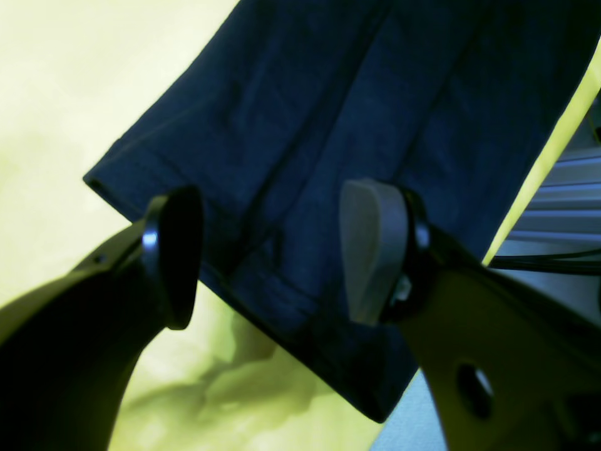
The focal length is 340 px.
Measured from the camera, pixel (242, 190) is 6.2 inches away.
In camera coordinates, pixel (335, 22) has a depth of 6.9 inches.
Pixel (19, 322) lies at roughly 2.1 inches from the camera.
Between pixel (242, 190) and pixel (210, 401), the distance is 4.0 inches.
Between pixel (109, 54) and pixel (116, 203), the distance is 2.4 inches.
